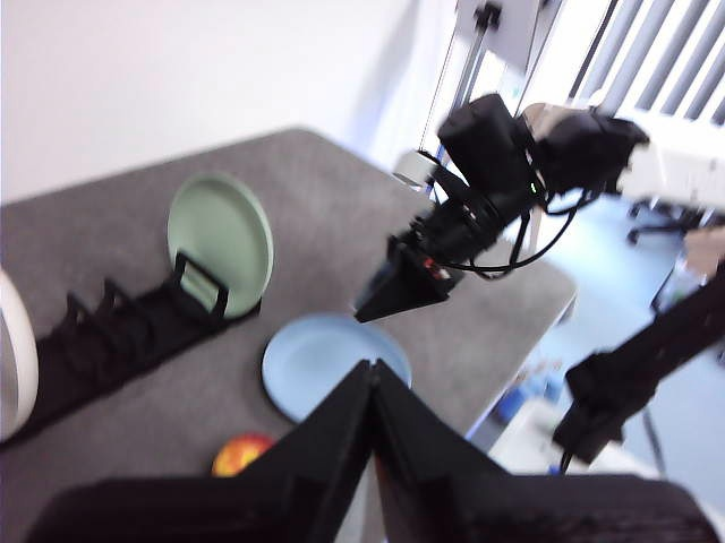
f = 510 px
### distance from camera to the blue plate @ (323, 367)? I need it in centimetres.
69.9 cm

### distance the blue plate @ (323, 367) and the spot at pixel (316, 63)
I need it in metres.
0.786 m

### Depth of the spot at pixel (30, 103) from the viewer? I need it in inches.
29.9 in

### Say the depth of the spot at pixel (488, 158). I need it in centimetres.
43.2 cm

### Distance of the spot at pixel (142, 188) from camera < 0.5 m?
no

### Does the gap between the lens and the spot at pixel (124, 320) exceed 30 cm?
yes

